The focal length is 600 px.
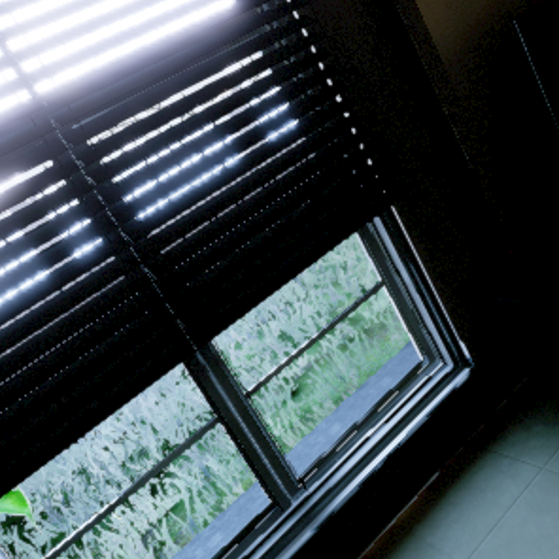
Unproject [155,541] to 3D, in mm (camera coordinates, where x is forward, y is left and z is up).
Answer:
(3836, 761, -1607)

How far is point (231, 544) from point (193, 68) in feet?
5.59

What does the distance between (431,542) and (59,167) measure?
1.91 meters

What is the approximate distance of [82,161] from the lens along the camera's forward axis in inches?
73.8

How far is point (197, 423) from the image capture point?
4967 mm

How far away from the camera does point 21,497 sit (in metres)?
4.55

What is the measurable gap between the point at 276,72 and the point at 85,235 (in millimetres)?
927

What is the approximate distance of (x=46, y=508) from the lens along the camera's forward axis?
4.99 m

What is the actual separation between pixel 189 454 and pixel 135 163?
3042 mm

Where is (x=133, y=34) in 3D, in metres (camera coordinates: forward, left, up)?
(1.93, 0.47, 0.80)

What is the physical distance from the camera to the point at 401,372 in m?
4.23

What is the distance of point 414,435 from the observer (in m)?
2.58

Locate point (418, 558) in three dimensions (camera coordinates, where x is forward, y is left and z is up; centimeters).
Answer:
(231, -52, -104)

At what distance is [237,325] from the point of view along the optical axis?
22.0ft

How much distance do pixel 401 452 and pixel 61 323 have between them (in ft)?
4.84

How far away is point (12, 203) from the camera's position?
69.9 inches

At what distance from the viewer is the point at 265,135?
7.07 ft
